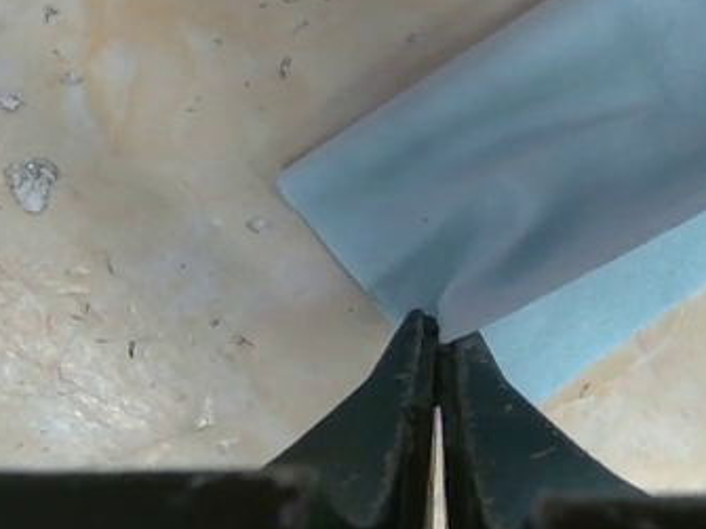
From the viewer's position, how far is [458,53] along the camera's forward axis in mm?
145

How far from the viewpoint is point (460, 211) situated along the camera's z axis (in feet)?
0.493

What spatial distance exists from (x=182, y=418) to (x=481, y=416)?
0.266 ft

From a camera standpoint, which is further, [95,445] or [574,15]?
[95,445]

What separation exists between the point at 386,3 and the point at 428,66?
0.52 inches

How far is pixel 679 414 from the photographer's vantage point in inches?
6.59

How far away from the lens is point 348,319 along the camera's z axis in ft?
0.516

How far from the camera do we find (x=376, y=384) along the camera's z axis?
0.110 m

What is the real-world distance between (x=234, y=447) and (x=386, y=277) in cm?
4.5

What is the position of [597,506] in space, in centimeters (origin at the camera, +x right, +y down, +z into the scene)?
(1.0, 1.0, 3.3)

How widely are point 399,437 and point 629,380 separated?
0.090 meters

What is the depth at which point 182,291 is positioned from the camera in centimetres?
15.4

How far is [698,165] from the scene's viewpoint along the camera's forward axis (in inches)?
5.78

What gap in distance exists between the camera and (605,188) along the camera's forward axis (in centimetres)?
14.9

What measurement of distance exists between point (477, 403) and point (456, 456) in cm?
1.5

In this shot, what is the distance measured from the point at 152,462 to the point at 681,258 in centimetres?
11.0

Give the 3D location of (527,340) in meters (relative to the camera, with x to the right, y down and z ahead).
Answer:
(0.034, 0.015, 0.160)

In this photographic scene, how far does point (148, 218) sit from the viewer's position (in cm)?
15.0

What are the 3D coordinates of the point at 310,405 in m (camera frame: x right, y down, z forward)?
(-0.008, 0.027, 0.162)

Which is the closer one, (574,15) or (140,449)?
(574,15)
